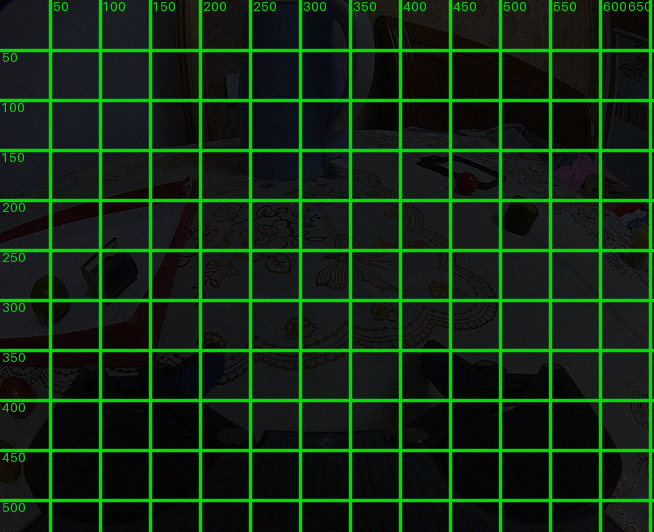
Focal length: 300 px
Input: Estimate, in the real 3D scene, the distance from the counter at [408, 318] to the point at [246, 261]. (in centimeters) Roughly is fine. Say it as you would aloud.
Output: Twelve centimetres
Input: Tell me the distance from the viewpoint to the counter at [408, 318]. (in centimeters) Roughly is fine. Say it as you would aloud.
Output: Seventeen centimetres
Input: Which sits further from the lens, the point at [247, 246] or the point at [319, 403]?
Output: The point at [247, 246]
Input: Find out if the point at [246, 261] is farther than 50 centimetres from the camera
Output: No
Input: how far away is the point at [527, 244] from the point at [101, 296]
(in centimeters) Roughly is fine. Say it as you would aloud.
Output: Thirty-six centimetres
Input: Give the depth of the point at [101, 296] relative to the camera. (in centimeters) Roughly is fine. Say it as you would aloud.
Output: Eighteen centimetres
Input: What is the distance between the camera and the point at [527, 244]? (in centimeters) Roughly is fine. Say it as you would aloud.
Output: Twenty-four centimetres
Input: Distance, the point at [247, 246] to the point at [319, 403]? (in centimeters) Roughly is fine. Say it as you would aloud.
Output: Fifteen centimetres
